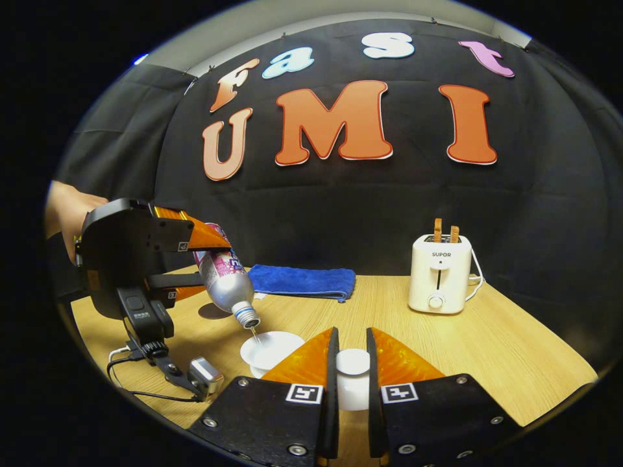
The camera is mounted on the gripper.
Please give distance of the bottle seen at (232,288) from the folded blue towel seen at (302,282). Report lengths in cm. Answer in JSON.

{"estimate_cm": 35.2}

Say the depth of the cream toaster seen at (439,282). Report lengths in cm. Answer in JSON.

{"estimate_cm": 31.7}

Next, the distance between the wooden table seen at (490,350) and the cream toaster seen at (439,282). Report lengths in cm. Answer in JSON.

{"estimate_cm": 18.1}

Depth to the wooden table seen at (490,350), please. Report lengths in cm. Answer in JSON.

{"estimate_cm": 17.0}

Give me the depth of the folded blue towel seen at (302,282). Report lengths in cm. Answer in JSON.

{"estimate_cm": 57.1}

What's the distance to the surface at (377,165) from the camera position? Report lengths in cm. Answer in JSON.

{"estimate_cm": 52.1}

